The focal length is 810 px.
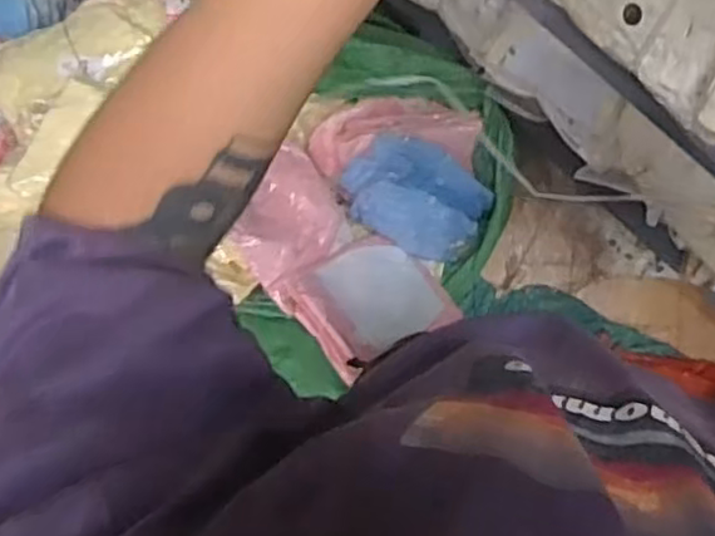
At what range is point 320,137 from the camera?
149.6 cm

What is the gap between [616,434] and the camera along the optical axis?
397 millimetres

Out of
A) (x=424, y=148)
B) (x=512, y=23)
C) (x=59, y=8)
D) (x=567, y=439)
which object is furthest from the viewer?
(x=59, y=8)

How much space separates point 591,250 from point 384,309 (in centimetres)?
41.8

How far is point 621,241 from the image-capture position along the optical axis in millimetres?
1507

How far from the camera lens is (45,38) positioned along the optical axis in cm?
144.6

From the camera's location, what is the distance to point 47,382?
334mm

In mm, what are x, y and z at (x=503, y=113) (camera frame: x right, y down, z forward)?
(245, -259, 1365)

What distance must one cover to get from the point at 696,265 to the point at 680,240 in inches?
1.95

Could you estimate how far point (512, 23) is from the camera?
3.713 ft

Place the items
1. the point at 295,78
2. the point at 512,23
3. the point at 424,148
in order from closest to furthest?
1. the point at 295,78
2. the point at 512,23
3. the point at 424,148

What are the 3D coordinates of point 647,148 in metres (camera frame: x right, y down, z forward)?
(0.393, -0.161, 1.093)

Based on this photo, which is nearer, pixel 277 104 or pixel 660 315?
pixel 277 104

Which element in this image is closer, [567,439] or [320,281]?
[567,439]

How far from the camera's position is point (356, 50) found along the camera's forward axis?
137.3cm

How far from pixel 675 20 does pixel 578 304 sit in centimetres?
89.5

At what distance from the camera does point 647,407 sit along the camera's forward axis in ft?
1.350

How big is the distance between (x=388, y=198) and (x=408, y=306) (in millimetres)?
202

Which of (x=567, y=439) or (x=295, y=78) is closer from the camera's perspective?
(x=567, y=439)

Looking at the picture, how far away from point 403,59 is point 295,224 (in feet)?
1.127

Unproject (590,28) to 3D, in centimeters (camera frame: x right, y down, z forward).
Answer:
(22.5, -23.2, 78.7)

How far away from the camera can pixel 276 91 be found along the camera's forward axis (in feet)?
1.267

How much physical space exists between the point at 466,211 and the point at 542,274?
23.1cm
